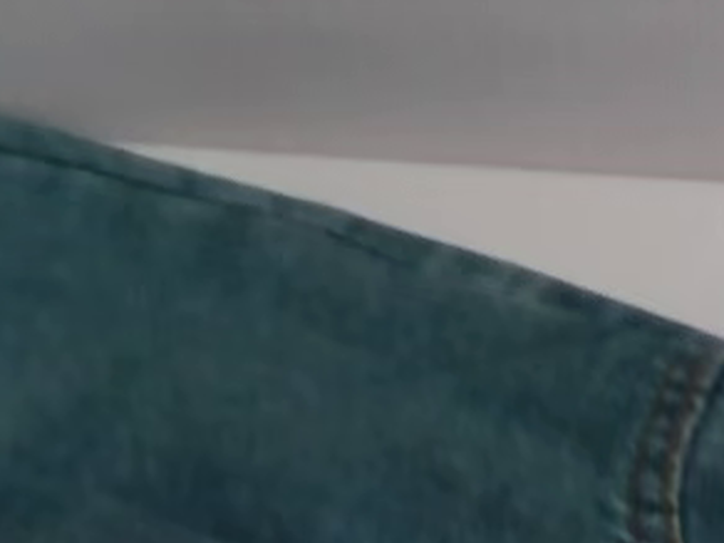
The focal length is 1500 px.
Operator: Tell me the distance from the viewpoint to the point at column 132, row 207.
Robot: Around 0.424m
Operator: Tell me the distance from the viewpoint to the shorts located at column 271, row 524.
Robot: Around 0.365m
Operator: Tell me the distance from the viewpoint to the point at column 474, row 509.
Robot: Around 0.357m
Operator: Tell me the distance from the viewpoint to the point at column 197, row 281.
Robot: Around 0.408m
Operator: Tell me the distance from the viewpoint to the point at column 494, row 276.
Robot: Around 0.386m
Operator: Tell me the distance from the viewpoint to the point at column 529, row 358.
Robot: Around 0.374m
